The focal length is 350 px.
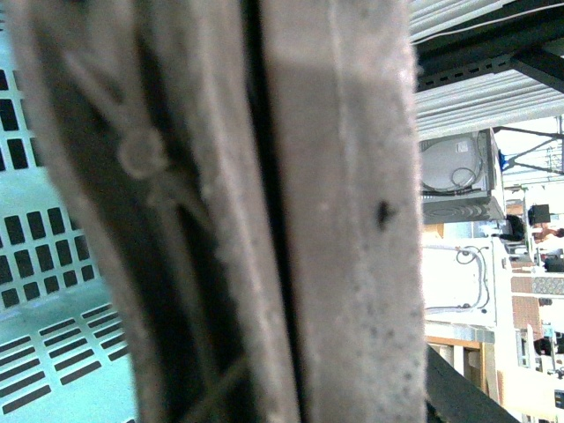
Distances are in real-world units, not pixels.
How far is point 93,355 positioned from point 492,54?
2.325 feet

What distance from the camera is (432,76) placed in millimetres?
658

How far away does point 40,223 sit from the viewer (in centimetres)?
26.1

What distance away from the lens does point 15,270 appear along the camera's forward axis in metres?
0.26

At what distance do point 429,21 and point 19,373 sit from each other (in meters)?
0.70

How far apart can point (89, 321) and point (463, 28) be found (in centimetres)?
69.3

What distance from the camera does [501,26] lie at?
0.58 metres

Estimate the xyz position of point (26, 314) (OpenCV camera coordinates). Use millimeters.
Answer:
(-186, 72, 254)

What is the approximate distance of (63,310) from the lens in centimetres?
26.8

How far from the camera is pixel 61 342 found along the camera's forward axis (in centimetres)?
24.2

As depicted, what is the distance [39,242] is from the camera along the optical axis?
0.866 ft

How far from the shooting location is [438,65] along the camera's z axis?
2.102ft

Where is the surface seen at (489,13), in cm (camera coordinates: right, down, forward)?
(34.4, -33.3, 57.6)

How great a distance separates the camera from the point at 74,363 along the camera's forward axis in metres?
0.23

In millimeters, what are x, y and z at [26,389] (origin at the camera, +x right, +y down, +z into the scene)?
(-149, 102, 204)
